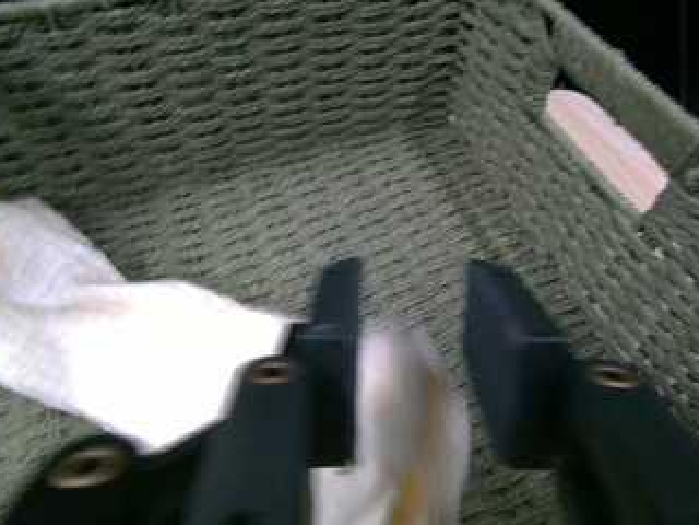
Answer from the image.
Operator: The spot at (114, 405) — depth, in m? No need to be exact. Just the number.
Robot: 0.21
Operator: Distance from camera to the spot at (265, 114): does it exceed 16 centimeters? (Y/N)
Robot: Y.
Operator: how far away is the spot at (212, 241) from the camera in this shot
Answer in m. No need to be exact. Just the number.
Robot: 0.28
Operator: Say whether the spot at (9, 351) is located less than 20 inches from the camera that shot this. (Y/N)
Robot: Y.
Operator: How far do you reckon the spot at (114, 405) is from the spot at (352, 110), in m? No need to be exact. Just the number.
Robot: 0.22
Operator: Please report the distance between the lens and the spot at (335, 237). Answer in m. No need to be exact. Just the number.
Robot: 0.28
